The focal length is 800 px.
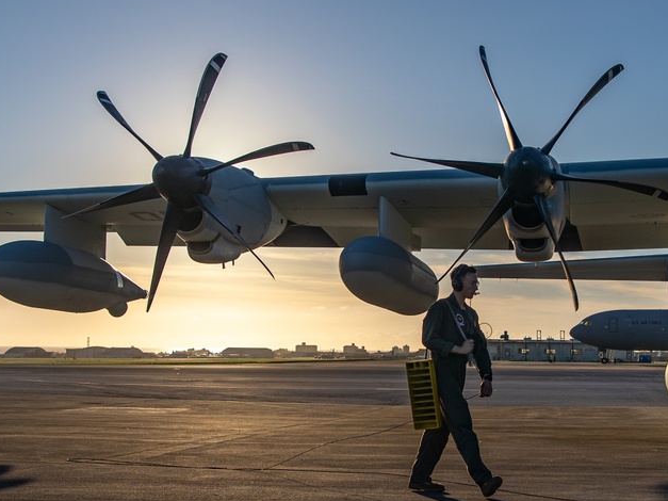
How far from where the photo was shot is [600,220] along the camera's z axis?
16.3m

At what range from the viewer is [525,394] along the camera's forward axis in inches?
903

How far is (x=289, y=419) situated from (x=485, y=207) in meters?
5.84

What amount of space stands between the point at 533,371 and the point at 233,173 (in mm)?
37852

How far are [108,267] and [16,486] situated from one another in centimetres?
1183

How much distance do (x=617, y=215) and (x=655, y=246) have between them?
3677 millimetres

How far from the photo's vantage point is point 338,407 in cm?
1703

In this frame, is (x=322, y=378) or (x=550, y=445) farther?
(x=322, y=378)

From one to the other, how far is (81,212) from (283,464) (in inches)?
330

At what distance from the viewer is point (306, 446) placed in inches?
392

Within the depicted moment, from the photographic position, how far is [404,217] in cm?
1700

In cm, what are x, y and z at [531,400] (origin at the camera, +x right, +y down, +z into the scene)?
(493, 376, 2041)

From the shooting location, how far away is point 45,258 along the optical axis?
16.2 metres

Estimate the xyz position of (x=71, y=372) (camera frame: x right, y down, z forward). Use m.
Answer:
(-12.42, 5.78, 37.21)

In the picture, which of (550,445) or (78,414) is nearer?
(550,445)

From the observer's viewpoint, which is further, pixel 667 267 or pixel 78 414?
pixel 667 267

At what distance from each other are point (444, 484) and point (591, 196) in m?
8.85

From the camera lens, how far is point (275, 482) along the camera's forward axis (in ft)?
23.7

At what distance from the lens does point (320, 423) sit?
13.2 m

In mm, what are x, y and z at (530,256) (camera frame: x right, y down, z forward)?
(3464, 107, 14460)

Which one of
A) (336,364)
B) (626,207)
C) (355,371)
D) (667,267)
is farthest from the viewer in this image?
(336,364)

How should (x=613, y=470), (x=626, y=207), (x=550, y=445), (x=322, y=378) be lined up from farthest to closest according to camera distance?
(x=322, y=378) > (x=626, y=207) > (x=550, y=445) > (x=613, y=470)

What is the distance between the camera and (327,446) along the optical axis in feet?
32.8
